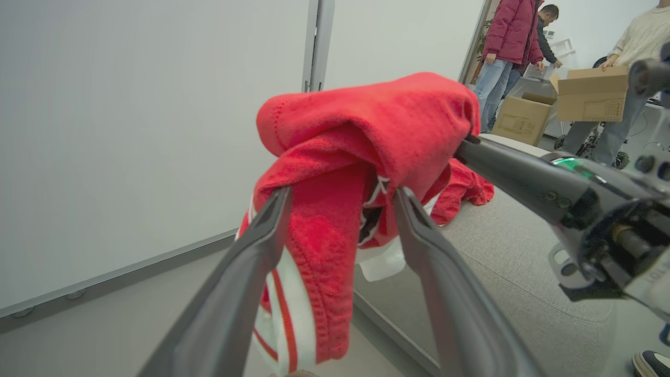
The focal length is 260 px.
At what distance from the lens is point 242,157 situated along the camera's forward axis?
666mm

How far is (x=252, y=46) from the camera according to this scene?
0.564 meters

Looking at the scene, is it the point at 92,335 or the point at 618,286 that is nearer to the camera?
the point at 618,286

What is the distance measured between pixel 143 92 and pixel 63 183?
212mm

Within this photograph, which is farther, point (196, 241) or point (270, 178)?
point (196, 241)

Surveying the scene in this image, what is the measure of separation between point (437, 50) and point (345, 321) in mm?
1238

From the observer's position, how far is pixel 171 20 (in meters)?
0.443

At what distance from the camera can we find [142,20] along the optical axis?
415 mm

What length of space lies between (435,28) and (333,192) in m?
1.161

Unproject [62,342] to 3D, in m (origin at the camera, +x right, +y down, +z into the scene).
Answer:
(-0.547, 0.326, 0.468)

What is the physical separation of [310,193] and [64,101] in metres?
0.530

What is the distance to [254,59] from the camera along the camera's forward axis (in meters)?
0.582

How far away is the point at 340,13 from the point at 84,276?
0.866 metres

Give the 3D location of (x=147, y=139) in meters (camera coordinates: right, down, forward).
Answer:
(-0.373, -0.081, 0.498)

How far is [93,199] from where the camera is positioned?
0.472 m

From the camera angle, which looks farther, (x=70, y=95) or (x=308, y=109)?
(x=70, y=95)

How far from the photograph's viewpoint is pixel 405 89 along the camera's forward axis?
4.10 inches

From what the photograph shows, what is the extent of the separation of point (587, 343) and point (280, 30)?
31.12 inches

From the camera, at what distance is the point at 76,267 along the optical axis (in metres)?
0.494

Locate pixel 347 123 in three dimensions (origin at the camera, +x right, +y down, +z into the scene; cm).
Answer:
(0.5, -2.2, 9.9)

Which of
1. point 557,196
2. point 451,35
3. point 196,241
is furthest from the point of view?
point 451,35

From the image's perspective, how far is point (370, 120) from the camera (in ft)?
0.308

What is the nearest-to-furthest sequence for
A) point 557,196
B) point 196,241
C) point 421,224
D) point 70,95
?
point 421,224 < point 557,196 < point 70,95 < point 196,241
